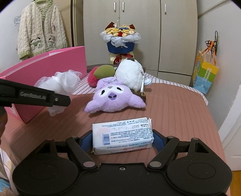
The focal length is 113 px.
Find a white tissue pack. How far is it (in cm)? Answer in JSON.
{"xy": [122, 134], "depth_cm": 12.3}
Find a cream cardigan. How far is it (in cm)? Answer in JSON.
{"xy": [40, 30], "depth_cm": 65.5}
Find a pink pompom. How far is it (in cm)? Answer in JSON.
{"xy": [92, 80], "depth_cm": 28.1}
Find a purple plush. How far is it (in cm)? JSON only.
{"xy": [113, 96], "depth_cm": 20.5}
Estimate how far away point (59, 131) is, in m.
0.166
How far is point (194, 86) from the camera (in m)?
0.582
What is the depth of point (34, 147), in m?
0.132
